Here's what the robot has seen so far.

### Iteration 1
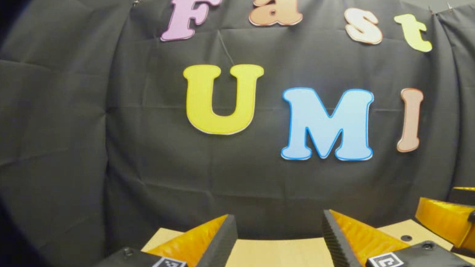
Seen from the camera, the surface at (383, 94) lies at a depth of 53.5 cm.
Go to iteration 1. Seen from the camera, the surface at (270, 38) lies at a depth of 58.7 cm.
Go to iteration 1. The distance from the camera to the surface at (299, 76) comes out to 58.4 cm.

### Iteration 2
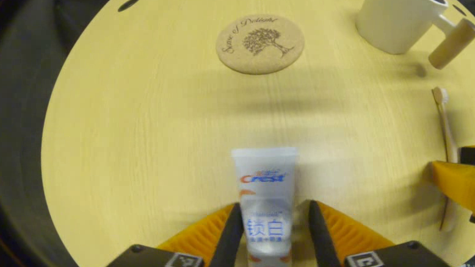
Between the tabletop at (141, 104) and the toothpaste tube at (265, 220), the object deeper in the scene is the tabletop.
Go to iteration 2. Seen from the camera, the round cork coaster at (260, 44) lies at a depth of 18.1 cm.
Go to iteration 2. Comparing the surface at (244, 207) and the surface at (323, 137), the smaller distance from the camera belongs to the surface at (244, 207).
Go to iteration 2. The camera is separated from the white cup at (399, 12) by 10.1 cm.
